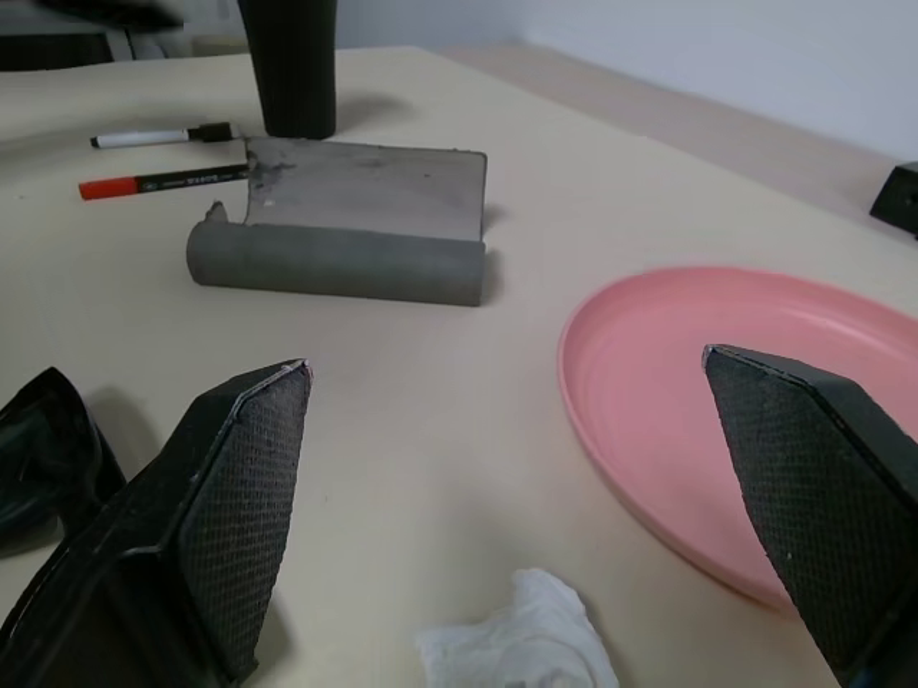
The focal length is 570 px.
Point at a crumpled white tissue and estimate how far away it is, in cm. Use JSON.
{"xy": [524, 639], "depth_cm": 14.8}
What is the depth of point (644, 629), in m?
0.167
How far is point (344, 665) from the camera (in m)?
0.156
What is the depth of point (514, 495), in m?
0.205
